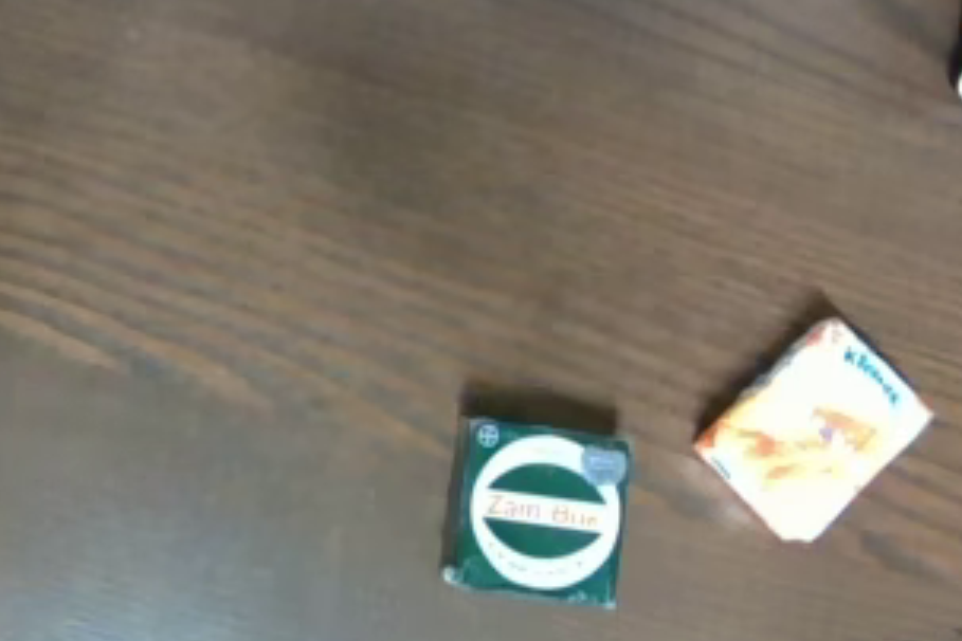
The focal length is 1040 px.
After a horizontal flip of this frame, like a selfie preview, where would the orange packet at 811,429 appear: right or left?
left
To blur out the orange packet at 811,429 for privacy, which half of the image should I blur, left or right?
right
